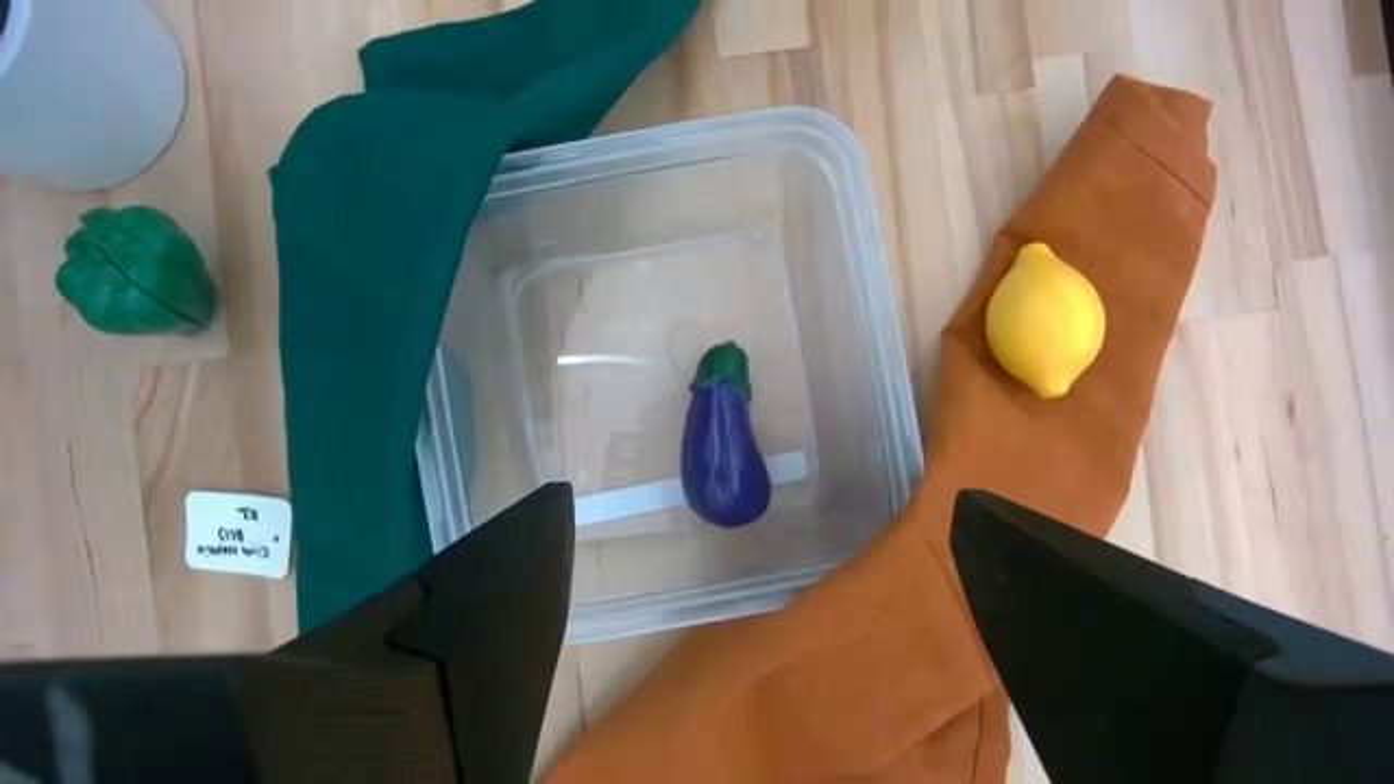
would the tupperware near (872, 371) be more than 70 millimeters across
Yes
